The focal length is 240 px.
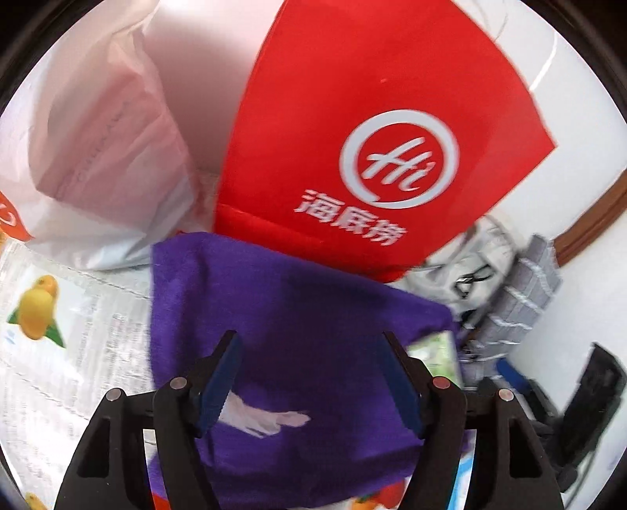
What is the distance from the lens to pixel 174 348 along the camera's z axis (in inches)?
5.54

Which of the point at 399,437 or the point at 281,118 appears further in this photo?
the point at 399,437

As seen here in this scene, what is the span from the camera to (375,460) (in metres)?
0.184

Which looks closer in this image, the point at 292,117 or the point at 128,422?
the point at 128,422

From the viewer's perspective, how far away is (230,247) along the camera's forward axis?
0.637 ft

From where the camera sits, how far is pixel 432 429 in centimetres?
5.2

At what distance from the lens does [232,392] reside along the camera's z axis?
0.170 metres

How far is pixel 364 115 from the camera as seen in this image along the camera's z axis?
11.8cm

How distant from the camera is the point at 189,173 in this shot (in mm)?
169

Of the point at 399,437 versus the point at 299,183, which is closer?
the point at 299,183

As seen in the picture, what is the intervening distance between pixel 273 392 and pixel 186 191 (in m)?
0.185

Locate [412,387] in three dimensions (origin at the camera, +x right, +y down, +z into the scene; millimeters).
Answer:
(35, 39, 71)

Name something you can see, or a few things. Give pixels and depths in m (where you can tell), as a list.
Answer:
- white tag (267, 419): 0.167 m
- white plastic bag (97, 157)
- folded purple cloth (298, 313): 0.227 m

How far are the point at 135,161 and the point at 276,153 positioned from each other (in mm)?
93

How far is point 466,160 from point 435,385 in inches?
6.06

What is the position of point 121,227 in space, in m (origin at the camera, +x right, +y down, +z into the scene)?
(-0.130, -0.031, 0.127)

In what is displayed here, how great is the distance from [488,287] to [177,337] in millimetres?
371

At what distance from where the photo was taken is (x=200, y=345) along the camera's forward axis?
6.64 inches
